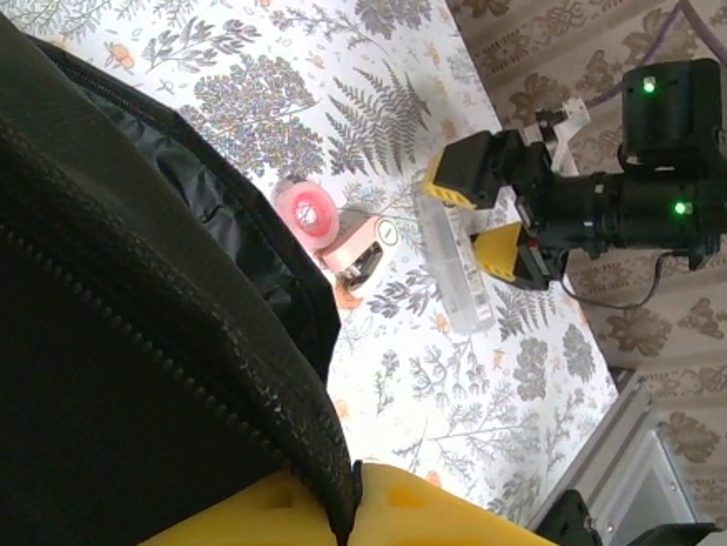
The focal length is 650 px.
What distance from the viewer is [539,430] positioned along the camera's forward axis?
2.036ft

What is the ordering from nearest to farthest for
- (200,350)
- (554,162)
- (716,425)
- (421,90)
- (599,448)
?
(200,350), (554,162), (421,90), (599,448), (716,425)

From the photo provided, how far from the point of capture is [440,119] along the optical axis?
636 mm

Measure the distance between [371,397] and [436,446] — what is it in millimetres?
77

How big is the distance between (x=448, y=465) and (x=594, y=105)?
0.41 meters

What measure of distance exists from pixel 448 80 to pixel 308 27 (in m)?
0.18

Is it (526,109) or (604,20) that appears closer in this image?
(604,20)

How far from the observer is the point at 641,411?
75.6 cm

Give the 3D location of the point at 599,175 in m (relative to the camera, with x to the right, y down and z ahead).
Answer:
(0.172, -0.071, 0.480)

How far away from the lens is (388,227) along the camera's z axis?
50.1 cm

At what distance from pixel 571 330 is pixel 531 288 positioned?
17.1cm

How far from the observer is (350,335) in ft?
1.60

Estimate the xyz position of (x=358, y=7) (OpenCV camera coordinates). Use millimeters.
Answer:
(-5, -241, 583)

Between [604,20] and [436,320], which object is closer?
[436,320]

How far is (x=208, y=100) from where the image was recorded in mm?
447

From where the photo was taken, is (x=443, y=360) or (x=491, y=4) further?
(x=491, y=4)

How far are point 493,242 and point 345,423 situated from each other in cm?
22.1

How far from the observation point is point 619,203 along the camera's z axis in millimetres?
462

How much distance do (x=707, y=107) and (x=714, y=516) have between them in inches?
22.40

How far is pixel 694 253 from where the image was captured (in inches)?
17.43

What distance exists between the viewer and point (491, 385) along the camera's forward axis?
587 millimetres

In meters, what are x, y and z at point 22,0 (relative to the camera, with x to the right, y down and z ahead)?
(-0.203, -0.162, 0.369)

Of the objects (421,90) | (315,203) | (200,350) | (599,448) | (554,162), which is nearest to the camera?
(200,350)
